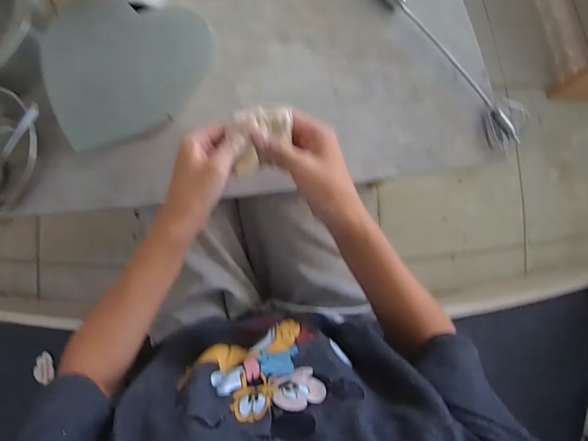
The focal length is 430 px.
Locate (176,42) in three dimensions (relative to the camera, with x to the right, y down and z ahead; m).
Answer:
(-0.108, -0.170, 0.370)

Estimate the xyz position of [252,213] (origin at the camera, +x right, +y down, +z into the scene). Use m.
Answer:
(-0.050, -0.009, 0.517)

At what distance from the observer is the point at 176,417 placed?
0.880 ft

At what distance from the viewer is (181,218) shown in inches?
13.68

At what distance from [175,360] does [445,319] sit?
0.874ft

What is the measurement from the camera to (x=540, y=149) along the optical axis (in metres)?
0.99

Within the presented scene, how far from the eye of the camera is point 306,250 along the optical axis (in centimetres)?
49.5

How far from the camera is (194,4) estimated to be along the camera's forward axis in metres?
0.47

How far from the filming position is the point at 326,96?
1.550ft

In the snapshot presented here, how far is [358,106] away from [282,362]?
292mm

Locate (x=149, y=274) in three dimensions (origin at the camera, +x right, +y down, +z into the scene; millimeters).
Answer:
(-124, 49, 355)

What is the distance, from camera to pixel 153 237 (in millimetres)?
350

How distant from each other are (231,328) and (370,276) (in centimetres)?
15.5

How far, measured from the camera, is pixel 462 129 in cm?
48.9

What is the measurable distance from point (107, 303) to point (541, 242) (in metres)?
1.05

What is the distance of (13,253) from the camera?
0.89 m
